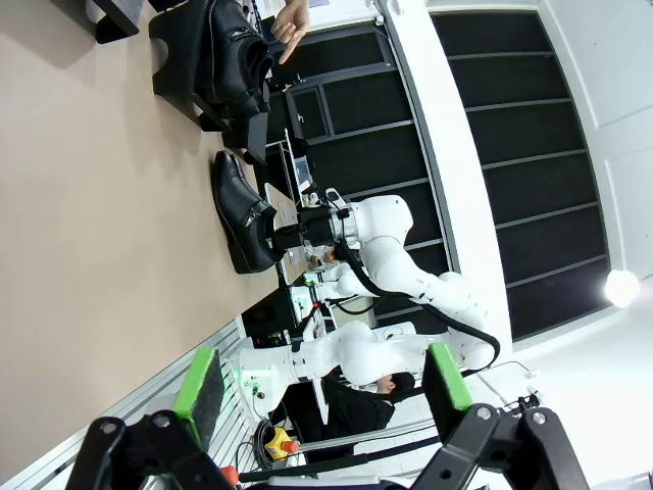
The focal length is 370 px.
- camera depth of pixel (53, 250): 0.251 m
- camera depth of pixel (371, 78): 4.740 m
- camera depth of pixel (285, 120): 4.889 m
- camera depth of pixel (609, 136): 3.513 m
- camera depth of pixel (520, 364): 3.688 m
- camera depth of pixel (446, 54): 4.324 m
